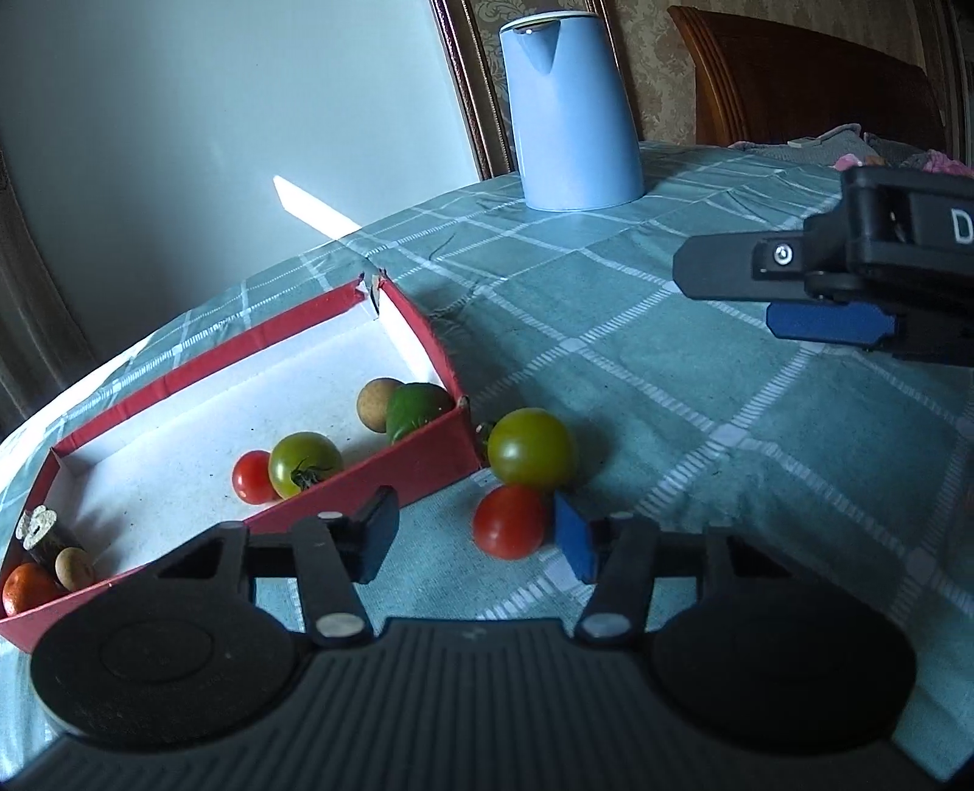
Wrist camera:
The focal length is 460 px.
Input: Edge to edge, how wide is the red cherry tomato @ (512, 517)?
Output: 0.025 m
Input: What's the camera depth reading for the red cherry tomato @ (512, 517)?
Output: 0.145 m
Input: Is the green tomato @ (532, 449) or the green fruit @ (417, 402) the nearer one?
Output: the green tomato
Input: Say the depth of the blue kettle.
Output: 0.422 m
